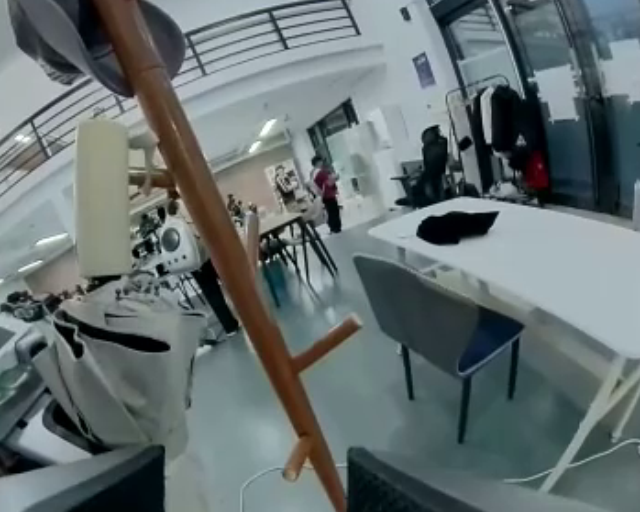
closer: the spot at pixel (41, 175) or the spot at pixel (215, 437): the spot at pixel (215, 437)
the spot at pixel (345, 246) depth from viewpoint: 3.7 m
camera range to the spot at pixel (230, 470): 1.0 m
camera-to-spot at pixel (457, 133) distance: 3.6 m
